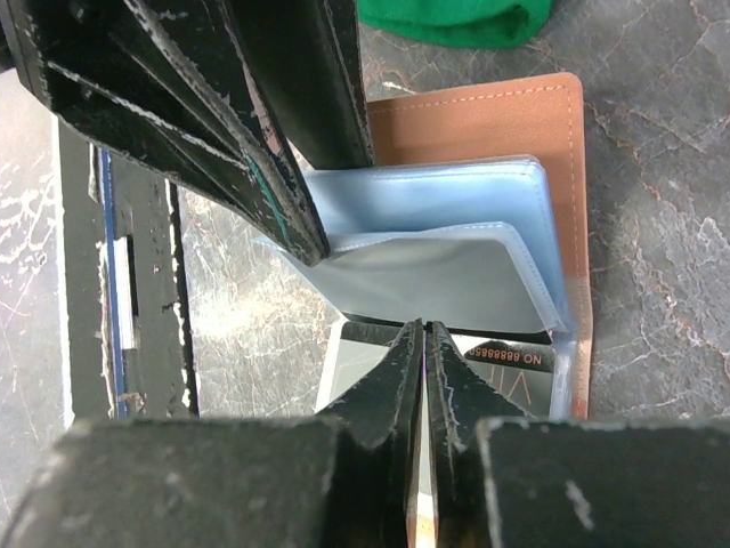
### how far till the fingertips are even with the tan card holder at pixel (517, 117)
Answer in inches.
It's 1.5 inches.

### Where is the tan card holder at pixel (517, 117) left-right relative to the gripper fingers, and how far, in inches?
About 1.0 inches right.

